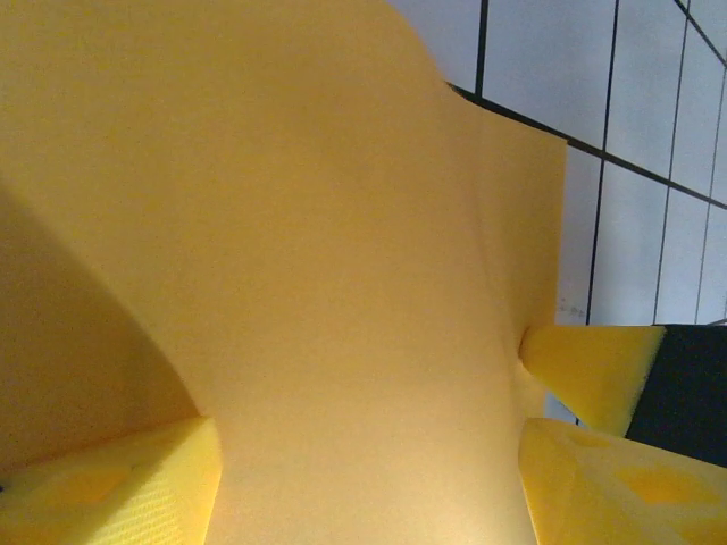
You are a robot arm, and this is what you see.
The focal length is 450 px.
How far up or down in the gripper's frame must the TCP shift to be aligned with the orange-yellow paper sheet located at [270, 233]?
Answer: Up 3.6 centimeters.
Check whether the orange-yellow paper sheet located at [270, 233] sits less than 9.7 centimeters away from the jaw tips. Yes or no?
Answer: Yes.
